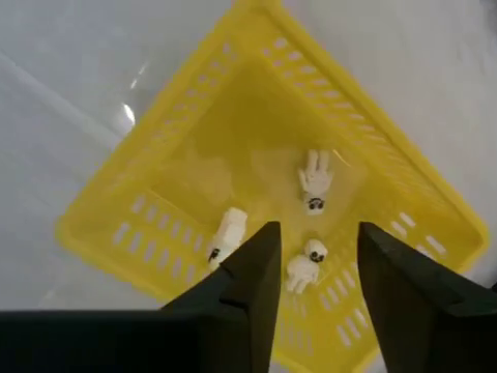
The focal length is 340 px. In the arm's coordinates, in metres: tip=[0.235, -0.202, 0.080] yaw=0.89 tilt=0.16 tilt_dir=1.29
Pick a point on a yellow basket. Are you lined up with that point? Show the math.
Yellow basket: at (261, 103)
Where the gripper would land: (293, 175)
Gap right in the picture ≈ -0.017 m
Gap up in the picture ≈ 0.040 m
Picture right, in the arm's axes = (cos(yaw), sin(yaw)) = (cos(0.89), sin(0.89)) = (0.629, 0.777)
Picture up, in the arm's axes = (-sin(yaw), cos(yaw)) = (-0.777, 0.629)
Move = gap right · picture right + gap up · picture up = -0.017 · (0.629, 0.777) + 0.040 · (-0.777, 0.629) = (-0.042, 0.012) m
Goal = tip + move = (0.235, -0.202) + (-0.042, 0.012) = (0.193, -0.190) m
Length of the move = √((-0.042)² + 0.012²) = 0.044 m
Lined up (within 0.02 m)? 0.044 ≥ 0.02, so no
